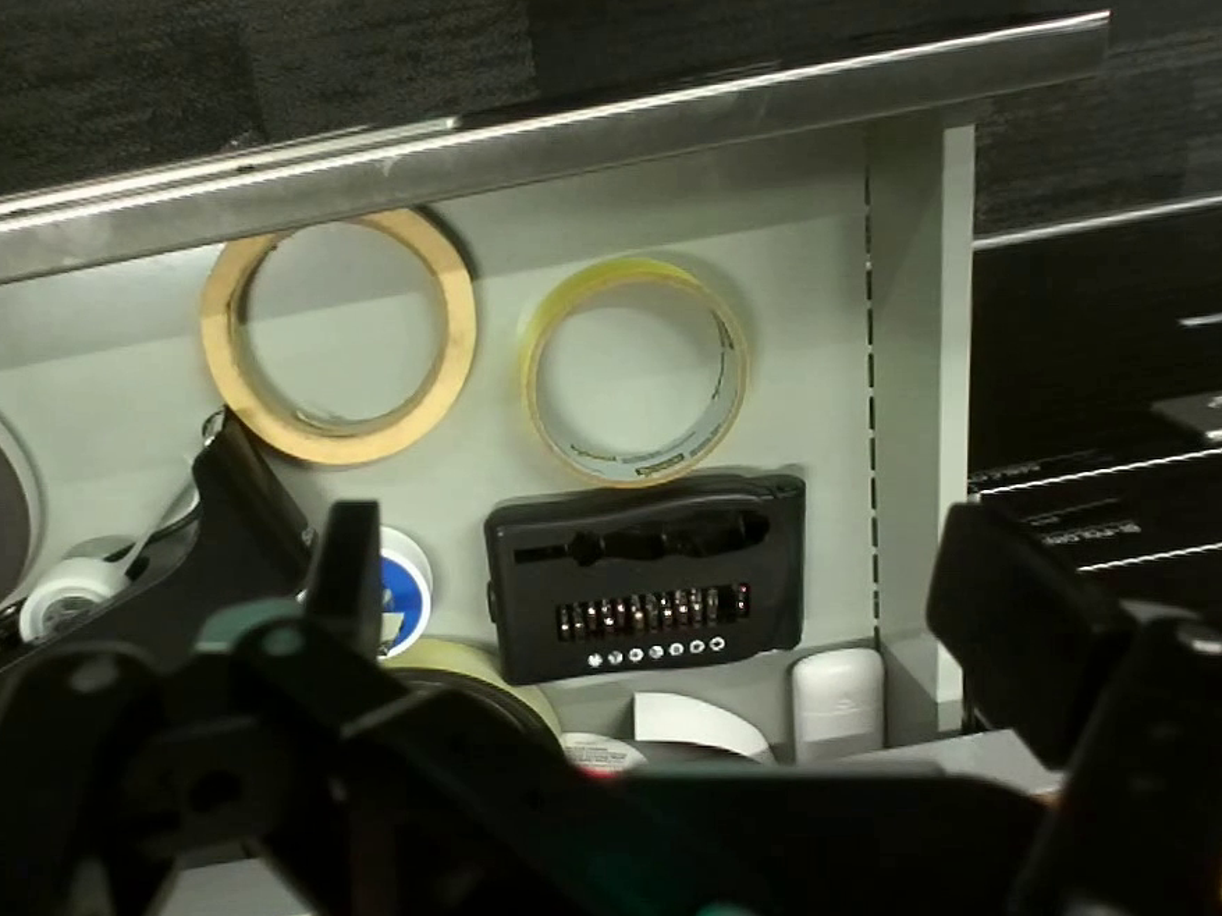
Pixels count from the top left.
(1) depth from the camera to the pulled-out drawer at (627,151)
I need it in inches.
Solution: 12.2 inches.
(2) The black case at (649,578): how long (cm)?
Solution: 13.4 centimeters.
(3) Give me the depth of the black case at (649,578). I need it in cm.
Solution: 42.5 centimeters.
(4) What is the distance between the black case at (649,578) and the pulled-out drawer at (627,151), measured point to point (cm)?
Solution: 18.3 centimeters.
